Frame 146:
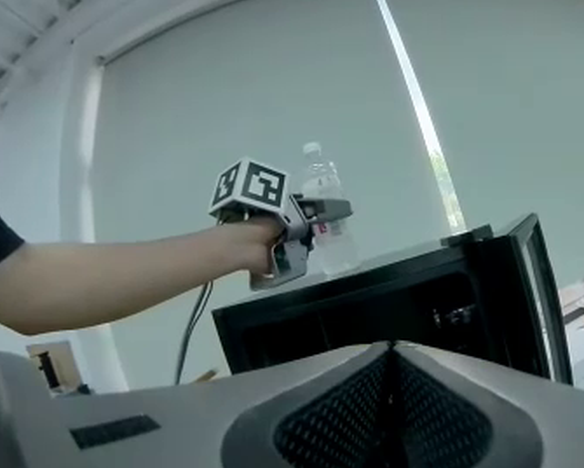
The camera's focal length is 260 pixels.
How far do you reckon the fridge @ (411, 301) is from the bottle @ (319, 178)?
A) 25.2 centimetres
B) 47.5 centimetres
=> A) 25.2 centimetres
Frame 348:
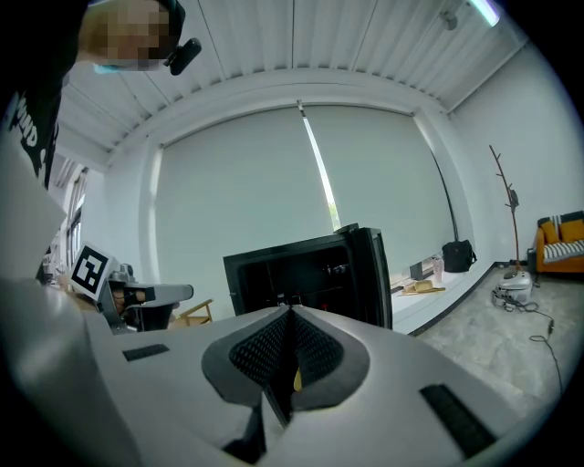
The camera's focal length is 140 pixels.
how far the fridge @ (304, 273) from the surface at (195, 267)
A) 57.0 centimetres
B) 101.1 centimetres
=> B) 101.1 centimetres
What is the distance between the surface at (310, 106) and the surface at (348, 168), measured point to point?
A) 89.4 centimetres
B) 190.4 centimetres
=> A) 89.4 centimetres
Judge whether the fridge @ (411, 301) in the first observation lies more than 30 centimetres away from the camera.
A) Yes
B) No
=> A) Yes
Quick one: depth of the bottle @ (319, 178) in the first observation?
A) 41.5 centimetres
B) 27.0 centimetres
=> A) 41.5 centimetres
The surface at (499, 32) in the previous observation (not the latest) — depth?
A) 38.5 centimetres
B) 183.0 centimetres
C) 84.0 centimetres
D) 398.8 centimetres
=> C) 84.0 centimetres
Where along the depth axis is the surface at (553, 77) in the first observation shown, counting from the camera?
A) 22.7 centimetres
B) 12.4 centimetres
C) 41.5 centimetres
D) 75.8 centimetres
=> D) 75.8 centimetres
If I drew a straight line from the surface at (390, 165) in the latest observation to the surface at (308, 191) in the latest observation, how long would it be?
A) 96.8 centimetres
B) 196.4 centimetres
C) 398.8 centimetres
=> A) 96.8 centimetres
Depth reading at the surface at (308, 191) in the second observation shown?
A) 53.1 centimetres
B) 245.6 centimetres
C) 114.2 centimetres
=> C) 114.2 centimetres
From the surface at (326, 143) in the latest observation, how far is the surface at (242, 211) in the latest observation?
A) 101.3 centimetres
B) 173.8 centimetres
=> A) 101.3 centimetres
